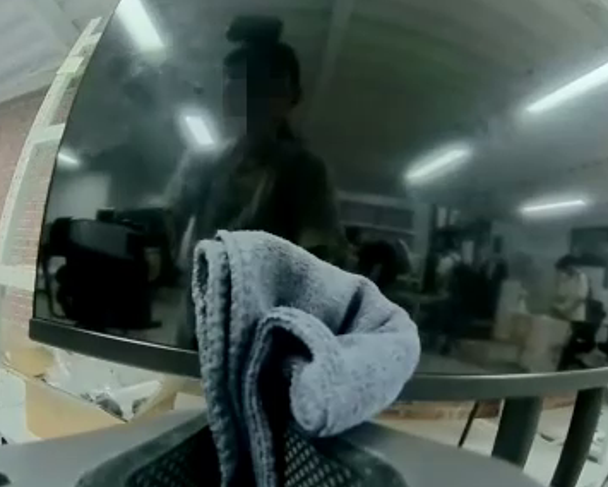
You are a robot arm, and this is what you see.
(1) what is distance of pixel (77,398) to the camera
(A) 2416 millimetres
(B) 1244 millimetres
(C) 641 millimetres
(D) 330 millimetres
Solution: D
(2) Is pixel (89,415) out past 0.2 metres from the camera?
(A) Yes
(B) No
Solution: A
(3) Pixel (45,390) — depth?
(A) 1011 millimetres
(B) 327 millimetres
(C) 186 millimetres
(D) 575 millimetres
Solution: B
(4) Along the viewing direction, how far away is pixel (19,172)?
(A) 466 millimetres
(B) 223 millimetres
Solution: A
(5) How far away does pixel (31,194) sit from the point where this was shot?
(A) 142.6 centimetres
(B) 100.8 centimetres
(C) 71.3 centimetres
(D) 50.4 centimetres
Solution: D
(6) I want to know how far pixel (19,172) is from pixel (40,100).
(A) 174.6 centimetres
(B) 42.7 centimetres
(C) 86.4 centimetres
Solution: A
